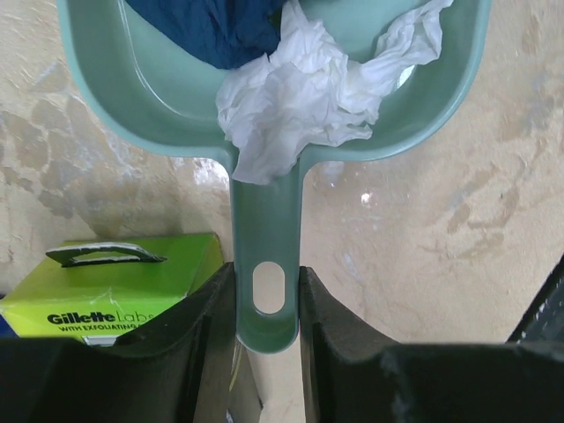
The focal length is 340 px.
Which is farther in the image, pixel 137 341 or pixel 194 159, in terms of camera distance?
pixel 194 159

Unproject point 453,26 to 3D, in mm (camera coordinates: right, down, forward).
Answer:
(57, -65, 117)

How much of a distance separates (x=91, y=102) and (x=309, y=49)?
7.9cm

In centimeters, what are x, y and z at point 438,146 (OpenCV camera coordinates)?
(7.3, -3.3, 16.6)

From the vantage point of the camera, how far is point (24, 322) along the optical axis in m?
0.17

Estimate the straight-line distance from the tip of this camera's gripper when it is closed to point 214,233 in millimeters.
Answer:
62

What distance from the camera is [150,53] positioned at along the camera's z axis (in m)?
0.14

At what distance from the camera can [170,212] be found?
0.634ft

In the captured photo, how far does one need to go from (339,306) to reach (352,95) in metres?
0.08

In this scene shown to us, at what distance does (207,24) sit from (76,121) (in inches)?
3.52

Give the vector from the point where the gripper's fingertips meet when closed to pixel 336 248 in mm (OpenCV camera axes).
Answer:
(36, -5, 52)

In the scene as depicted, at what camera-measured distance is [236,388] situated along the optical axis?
218mm

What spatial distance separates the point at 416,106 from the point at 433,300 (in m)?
0.14

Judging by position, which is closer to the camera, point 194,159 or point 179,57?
point 179,57

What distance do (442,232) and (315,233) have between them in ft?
0.23

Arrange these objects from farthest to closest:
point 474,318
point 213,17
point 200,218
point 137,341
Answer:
point 474,318 > point 200,218 > point 213,17 > point 137,341

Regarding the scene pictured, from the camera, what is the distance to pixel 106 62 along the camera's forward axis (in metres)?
0.13

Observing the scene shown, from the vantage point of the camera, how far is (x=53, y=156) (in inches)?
7.03

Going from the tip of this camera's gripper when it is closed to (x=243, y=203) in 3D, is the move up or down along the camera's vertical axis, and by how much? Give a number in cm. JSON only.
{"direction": "up", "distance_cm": 2.9}

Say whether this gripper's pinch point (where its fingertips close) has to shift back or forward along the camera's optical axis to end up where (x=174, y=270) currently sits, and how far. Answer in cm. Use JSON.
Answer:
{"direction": "forward", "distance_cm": 2.1}

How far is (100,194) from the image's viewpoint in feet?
0.62

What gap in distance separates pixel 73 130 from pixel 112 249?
0.06 meters

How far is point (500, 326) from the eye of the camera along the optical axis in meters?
0.23

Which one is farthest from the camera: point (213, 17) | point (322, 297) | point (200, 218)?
point (200, 218)

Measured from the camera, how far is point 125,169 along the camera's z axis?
0.18 m

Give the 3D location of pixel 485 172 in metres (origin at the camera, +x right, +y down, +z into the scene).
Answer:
(0.099, -0.021, 0.171)
